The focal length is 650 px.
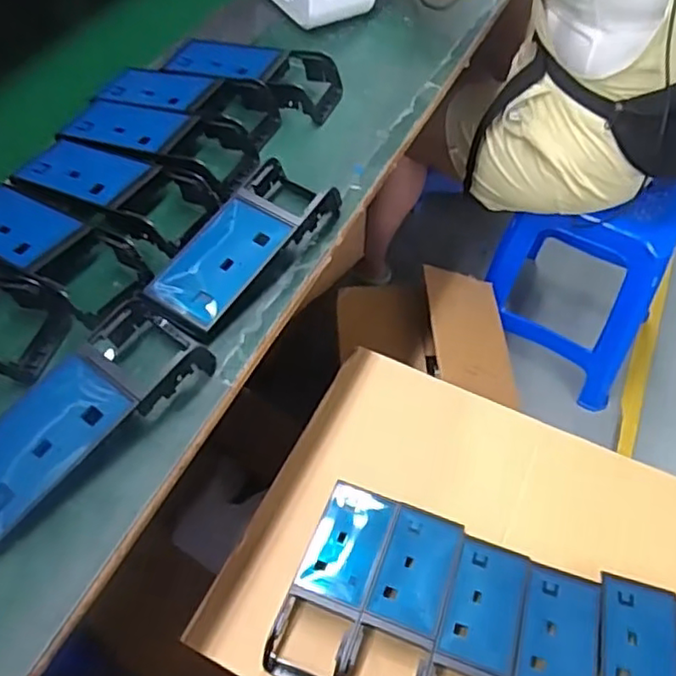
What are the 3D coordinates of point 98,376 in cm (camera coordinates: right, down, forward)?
(-18.8, 3.0, 51.0)

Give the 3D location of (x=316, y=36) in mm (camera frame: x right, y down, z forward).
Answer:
(-29, -406, 875)

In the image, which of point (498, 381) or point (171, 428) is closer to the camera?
point (171, 428)

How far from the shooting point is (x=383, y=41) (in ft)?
2.946

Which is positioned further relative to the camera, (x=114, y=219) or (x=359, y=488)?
(x=359, y=488)

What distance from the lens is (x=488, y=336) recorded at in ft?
3.780

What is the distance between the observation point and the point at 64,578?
1.476 feet

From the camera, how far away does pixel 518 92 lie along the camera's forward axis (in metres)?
1.041

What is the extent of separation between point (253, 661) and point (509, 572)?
11.17 inches

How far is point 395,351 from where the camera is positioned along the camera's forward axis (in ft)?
3.838

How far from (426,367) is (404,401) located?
13.82 inches

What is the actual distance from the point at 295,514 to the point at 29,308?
357 millimetres

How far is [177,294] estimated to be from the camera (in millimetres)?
581

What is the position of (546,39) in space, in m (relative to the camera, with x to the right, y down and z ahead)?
(0.320, -0.459, 0.999)

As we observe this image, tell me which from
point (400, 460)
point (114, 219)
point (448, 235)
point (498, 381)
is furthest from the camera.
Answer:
point (448, 235)

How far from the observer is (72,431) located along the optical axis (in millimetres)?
483

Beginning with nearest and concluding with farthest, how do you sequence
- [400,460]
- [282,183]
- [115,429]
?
[115,429]
[282,183]
[400,460]

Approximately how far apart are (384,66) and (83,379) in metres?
0.597

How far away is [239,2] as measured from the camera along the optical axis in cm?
92.7

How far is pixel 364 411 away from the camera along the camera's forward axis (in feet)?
2.651

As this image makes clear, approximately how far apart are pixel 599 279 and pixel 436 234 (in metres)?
0.398

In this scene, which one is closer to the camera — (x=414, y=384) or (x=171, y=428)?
(x=171, y=428)

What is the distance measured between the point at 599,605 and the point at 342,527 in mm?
280
